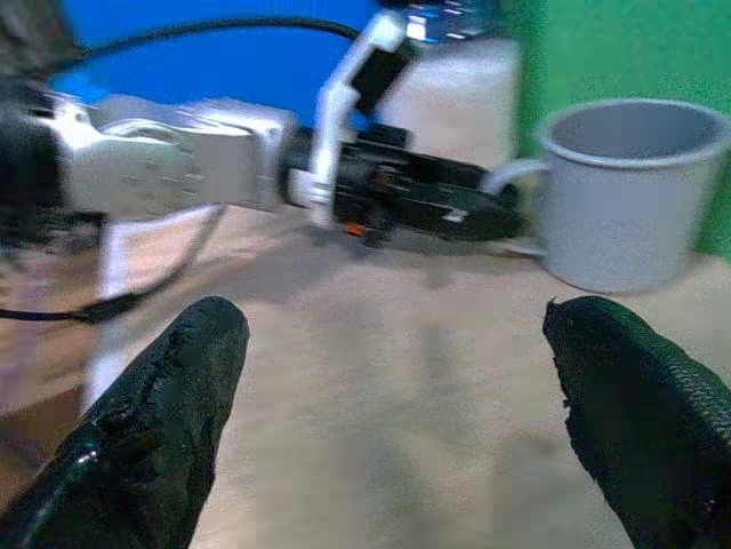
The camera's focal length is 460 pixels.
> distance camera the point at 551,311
Somewhere near 4.0 inches.
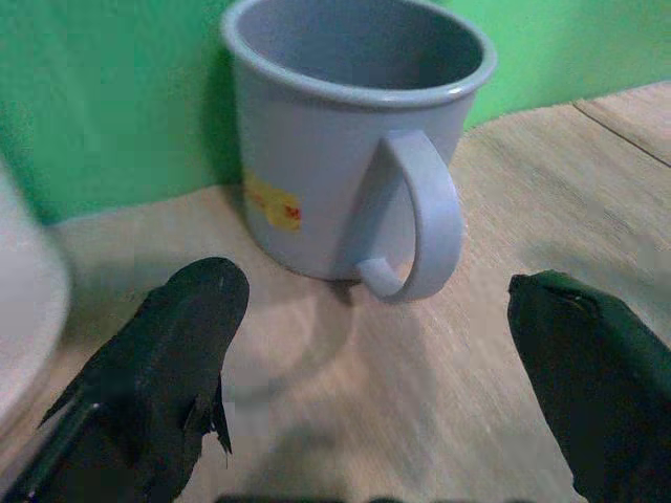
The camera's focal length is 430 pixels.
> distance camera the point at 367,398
Somewhere near 6.0 inches.
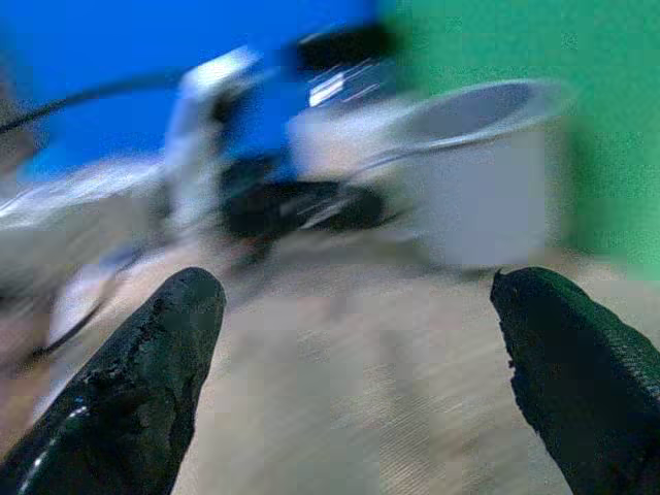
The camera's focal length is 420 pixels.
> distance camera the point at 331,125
Somewhere near 14.6 inches.
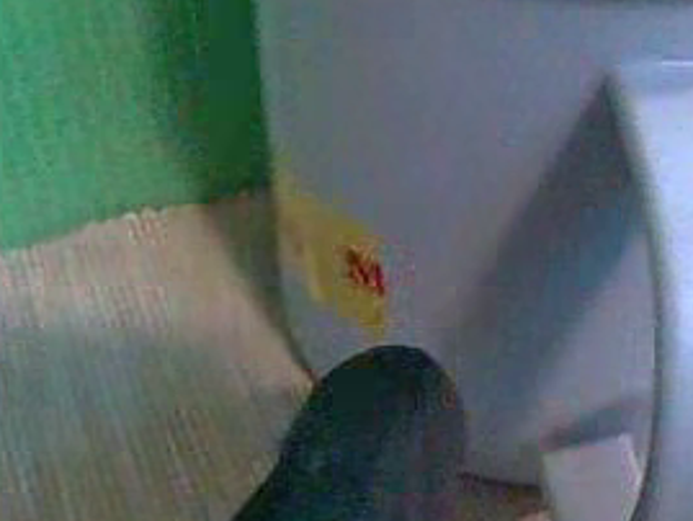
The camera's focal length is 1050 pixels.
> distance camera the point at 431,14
Somewhere near 3.8 inches.
